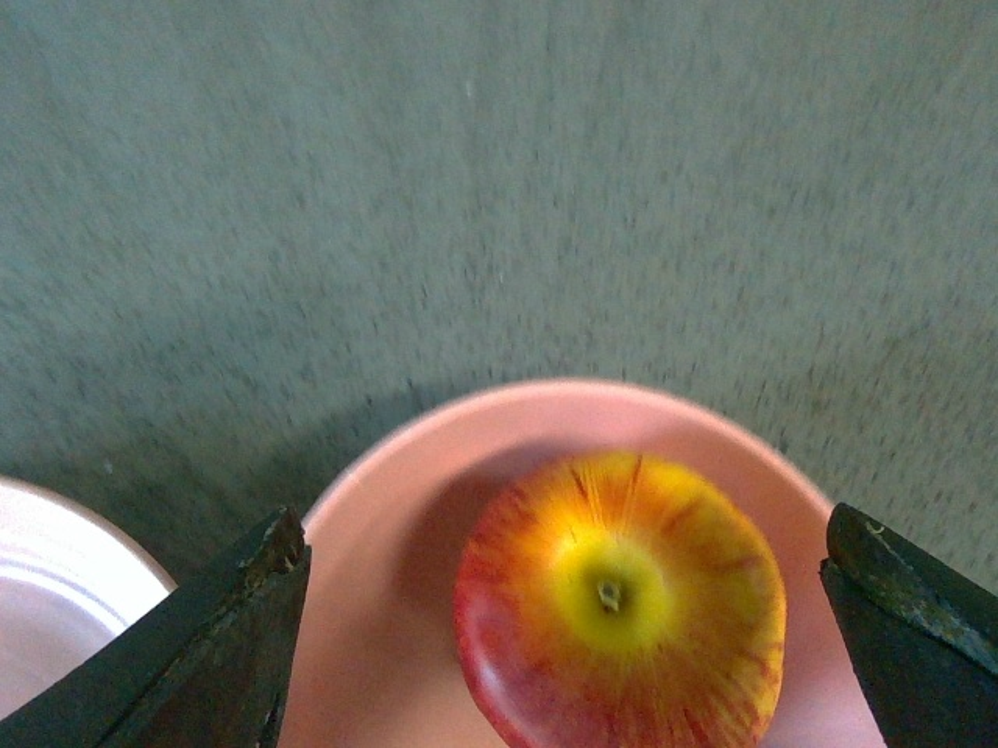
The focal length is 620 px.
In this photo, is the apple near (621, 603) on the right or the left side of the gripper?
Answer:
right
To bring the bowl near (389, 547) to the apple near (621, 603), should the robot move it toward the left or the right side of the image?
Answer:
right
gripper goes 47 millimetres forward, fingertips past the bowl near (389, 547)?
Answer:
yep
